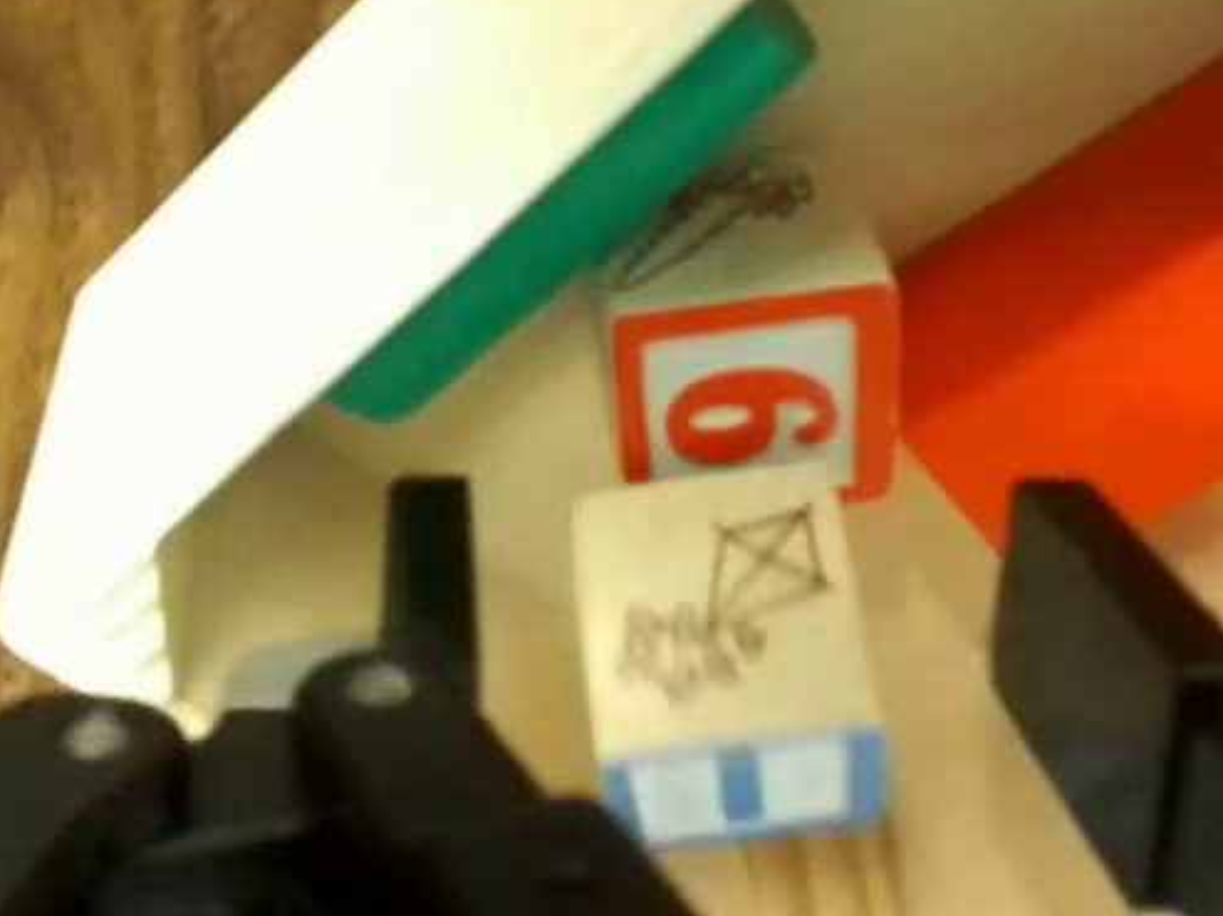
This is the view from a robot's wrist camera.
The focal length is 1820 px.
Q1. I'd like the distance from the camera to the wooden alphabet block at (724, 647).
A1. Approximately 192 mm

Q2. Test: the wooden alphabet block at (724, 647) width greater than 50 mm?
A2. No

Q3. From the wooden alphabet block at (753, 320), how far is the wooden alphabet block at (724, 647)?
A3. Approximately 35 mm

